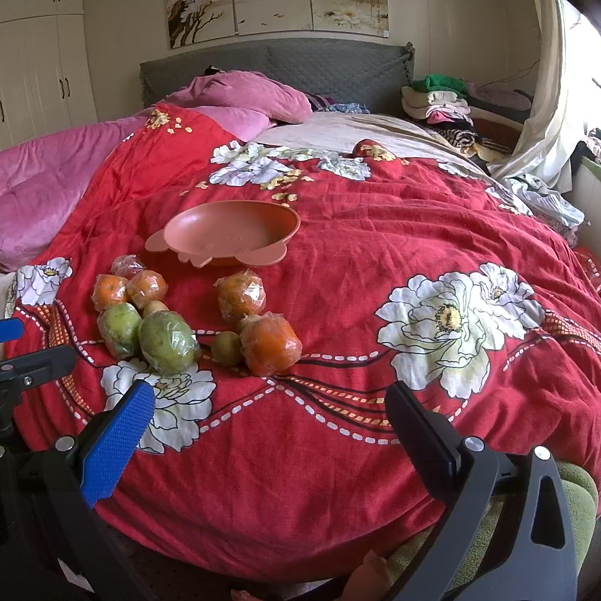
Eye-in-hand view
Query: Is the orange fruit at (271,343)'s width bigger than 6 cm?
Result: No.
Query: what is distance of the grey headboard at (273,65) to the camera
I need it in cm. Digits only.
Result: 152.1
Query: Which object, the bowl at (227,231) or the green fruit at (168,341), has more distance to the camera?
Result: bowl
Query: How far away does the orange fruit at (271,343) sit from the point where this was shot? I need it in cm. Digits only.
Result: 18.5
